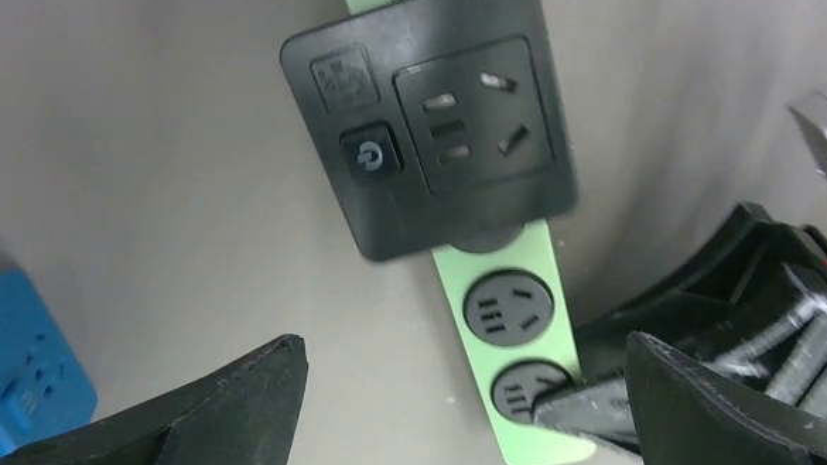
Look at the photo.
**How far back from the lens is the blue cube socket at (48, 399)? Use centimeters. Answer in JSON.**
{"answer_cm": 17.9}

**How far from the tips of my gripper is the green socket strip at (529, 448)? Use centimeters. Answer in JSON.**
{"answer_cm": 12.7}

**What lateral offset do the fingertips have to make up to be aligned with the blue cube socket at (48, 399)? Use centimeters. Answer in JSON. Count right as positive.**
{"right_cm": -13.5}

